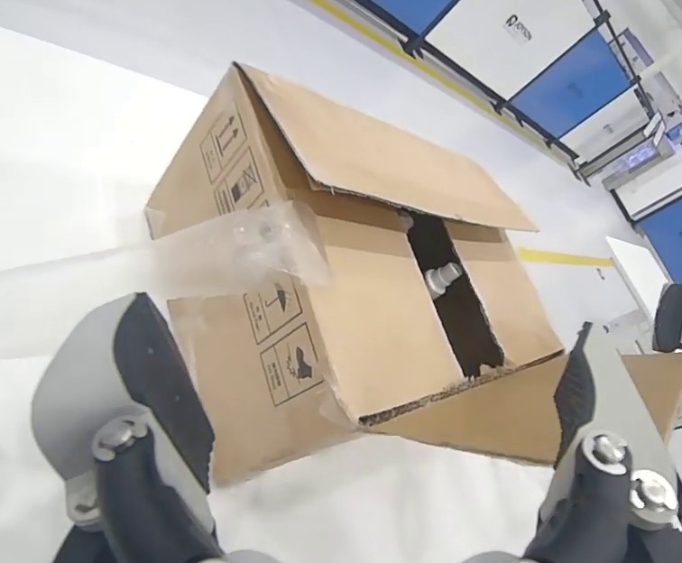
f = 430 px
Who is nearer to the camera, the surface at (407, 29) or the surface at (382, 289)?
surface at (382, 289)
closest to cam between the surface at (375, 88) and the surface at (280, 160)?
surface at (280, 160)
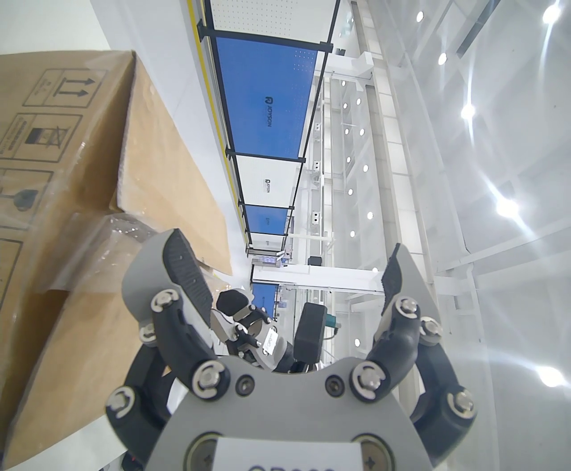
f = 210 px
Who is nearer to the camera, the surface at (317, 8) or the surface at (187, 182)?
surface at (187, 182)
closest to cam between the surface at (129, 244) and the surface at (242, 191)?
surface at (129, 244)
